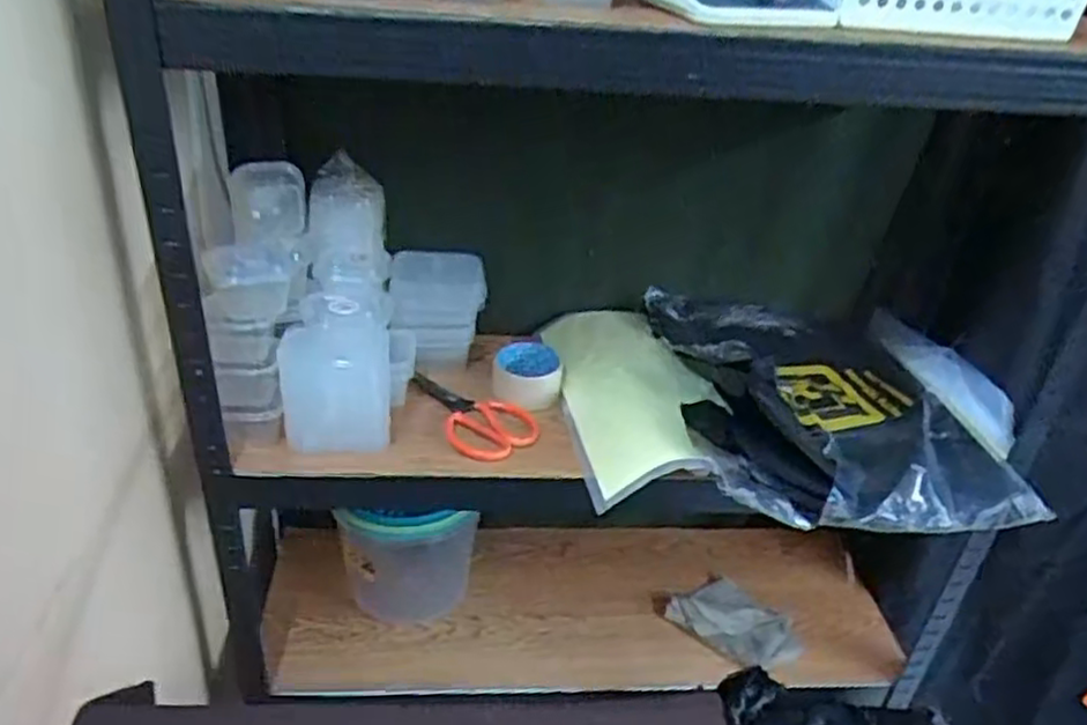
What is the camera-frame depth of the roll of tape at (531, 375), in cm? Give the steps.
Edges: (491, 375), (563, 375)
True size parallel to the image plane: about 8.7 cm
Apparent size = 563 - 491 = 72 px
Focal length: about 810 px
Distance = focal length * true size / apparent size = 810 * 8.7 / 72 = 97.9 cm
